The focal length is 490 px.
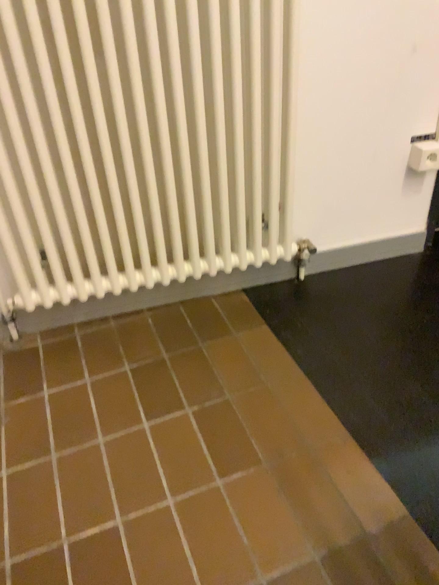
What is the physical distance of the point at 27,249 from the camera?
49.8 inches

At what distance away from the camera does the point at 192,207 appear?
1286 millimetres

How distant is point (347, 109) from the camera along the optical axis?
1.34 metres

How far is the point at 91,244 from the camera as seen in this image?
131 centimetres

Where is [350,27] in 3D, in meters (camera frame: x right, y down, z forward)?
(0.33, -0.65, 1.23)

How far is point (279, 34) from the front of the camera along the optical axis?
110 cm

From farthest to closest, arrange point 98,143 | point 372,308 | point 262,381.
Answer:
point 372,308, point 262,381, point 98,143

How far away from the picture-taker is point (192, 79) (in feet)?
3.83

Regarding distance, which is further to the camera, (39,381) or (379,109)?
(379,109)

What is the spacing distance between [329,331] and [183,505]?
2.05 ft

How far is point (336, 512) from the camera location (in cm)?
94

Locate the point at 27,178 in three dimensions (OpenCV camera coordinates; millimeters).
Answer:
(-454, -257, 1165)

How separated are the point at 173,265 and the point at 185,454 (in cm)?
53

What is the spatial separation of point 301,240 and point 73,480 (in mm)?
920

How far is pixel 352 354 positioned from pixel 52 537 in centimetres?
82

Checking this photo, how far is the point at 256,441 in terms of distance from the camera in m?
1.08

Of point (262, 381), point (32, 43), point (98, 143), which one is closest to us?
point (32, 43)

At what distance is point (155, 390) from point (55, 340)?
39 centimetres

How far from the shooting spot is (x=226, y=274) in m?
1.45

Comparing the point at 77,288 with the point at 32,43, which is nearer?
the point at 32,43

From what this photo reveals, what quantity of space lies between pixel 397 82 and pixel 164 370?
3.27 ft

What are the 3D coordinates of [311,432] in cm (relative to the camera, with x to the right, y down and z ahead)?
(21, 33, 110)

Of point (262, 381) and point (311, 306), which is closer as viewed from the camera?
point (262, 381)
